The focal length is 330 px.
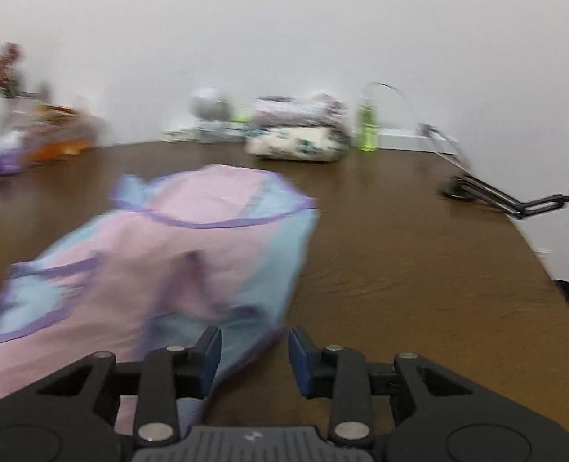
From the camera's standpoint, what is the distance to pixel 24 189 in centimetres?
60.8

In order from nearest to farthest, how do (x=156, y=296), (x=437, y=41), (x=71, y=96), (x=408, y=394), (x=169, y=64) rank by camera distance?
(x=408, y=394)
(x=156, y=296)
(x=437, y=41)
(x=169, y=64)
(x=71, y=96)

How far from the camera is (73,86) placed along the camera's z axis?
33.18 inches

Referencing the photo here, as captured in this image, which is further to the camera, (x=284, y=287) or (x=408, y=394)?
(x=284, y=287)

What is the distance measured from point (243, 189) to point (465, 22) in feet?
2.016

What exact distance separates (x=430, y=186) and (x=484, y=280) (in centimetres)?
22.7

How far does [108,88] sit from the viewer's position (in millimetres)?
826

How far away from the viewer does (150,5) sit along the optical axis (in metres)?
0.686

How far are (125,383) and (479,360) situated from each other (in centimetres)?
21.0

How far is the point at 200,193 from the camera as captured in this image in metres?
0.451

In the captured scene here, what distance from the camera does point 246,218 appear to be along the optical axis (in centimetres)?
37.1

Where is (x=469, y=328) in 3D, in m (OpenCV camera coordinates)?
(0.136, 0.068, 0.212)

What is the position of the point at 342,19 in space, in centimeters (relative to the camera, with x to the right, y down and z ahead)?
(13.5, -46.1, 62.5)

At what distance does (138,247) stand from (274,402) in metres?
0.220

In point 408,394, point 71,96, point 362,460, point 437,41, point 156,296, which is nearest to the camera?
point 362,460

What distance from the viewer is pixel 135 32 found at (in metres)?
0.730

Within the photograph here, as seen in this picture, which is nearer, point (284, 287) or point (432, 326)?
point (432, 326)

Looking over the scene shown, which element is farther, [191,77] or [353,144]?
[191,77]

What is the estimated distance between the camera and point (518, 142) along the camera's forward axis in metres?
0.630

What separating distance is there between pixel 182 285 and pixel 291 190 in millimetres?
223

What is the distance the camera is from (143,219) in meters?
0.374

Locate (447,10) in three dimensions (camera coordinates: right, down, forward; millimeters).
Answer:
(361, -480, 551)

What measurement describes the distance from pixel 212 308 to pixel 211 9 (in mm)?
744
